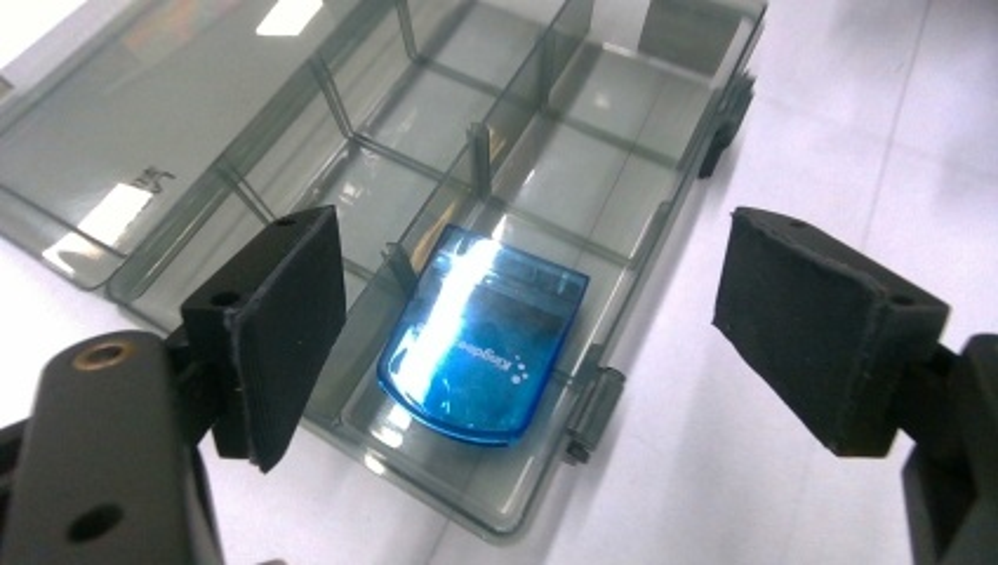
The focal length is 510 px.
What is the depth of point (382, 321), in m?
0.162
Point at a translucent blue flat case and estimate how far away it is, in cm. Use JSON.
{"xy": [483, 342], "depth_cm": 15.8}
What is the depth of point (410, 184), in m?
0.199
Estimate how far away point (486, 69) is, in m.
0.221
